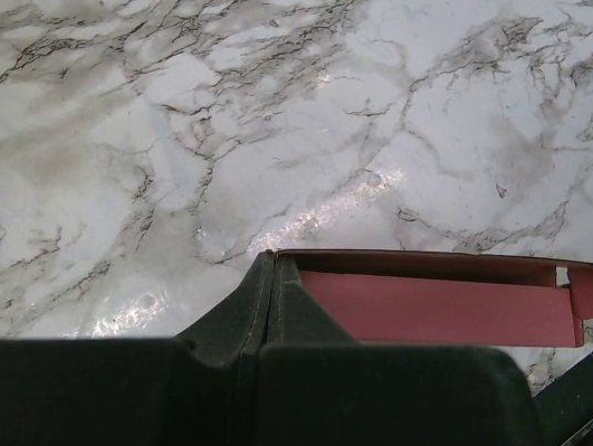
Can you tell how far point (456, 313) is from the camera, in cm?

15.9 cm.

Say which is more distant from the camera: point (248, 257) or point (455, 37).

Point (455, 37).

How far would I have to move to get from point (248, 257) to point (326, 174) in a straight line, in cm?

6.8 cm.

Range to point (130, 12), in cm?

26.6 cm.

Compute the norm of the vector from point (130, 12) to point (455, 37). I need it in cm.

22.0 cm.

